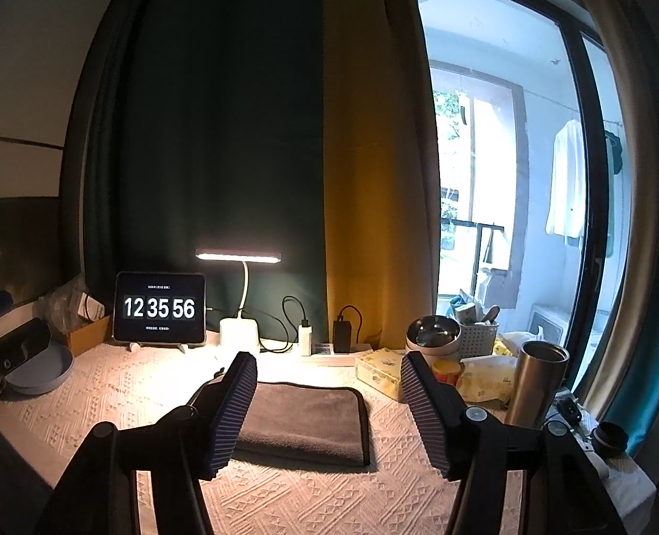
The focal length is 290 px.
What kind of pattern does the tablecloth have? Raised geometric lines
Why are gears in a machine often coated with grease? Grease reduces friction and wear between the gear teeth.
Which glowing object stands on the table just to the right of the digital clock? A white desk lamp
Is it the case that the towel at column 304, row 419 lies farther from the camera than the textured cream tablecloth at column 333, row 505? Yep
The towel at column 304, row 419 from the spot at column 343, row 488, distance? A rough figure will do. ~6 inches
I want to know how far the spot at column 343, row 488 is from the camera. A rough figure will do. ~11 inches
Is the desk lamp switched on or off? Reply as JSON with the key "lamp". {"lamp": "on"}
